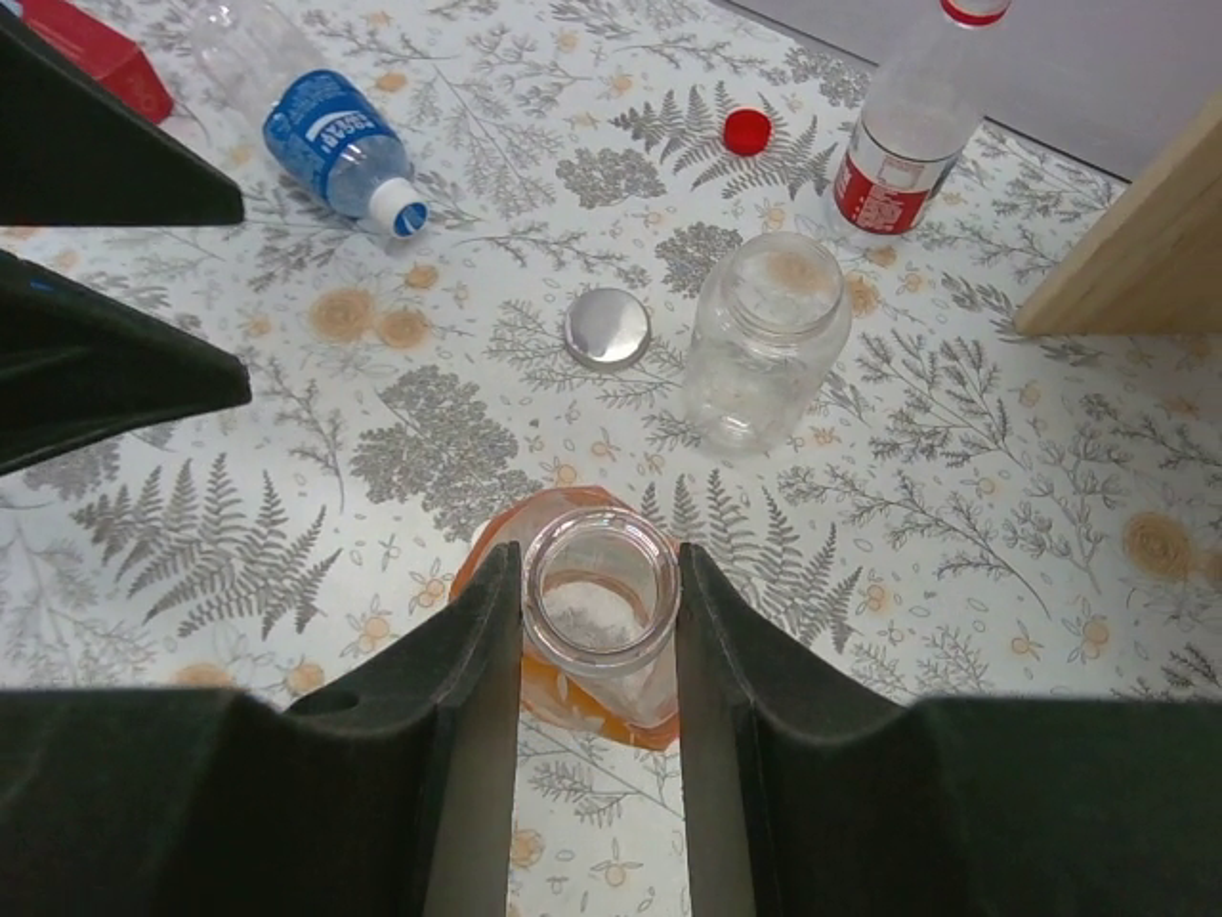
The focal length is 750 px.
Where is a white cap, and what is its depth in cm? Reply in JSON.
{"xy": [396, 205], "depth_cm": 44.6}
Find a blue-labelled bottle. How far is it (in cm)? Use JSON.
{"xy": [333, 142], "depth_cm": 44.4}
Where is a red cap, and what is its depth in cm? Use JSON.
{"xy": [749, 128], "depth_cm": 50.7}
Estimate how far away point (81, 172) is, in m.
0.226
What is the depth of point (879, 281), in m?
0.476
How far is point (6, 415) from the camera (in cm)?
16.6
